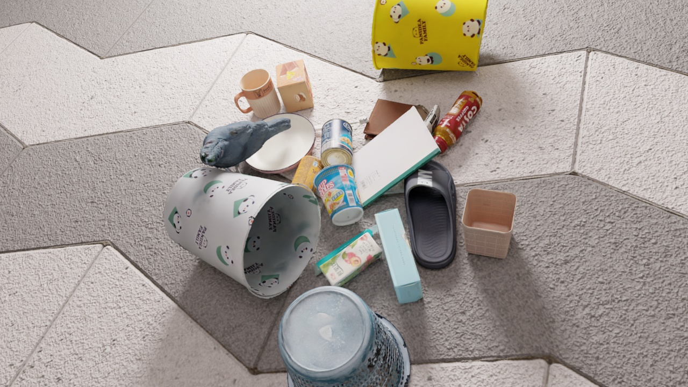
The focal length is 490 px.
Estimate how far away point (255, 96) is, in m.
1.27
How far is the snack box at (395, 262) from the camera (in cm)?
96.5
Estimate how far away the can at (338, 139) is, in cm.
115.9
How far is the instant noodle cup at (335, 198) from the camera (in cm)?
107.2
